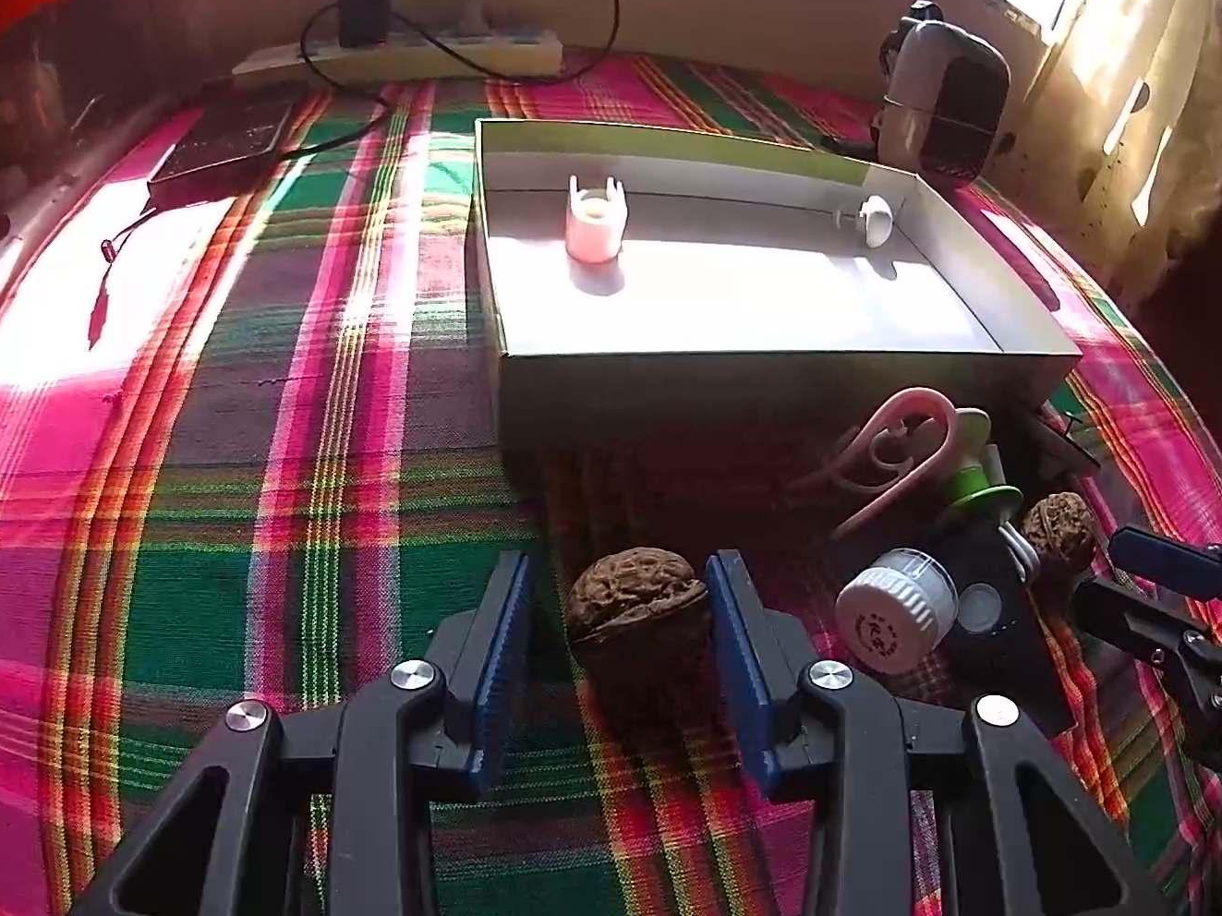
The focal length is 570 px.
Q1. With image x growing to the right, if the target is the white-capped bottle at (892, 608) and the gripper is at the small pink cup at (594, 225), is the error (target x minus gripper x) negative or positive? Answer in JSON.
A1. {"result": "positive"}

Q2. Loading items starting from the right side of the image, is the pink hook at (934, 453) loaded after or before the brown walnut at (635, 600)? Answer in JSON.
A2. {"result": "before"}

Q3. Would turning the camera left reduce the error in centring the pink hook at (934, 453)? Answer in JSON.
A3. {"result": "no"}

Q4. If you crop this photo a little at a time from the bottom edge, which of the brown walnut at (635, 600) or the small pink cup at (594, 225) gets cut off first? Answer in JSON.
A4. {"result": "the brown walnut"}

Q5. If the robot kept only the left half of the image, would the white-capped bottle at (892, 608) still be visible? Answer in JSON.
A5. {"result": "no"}

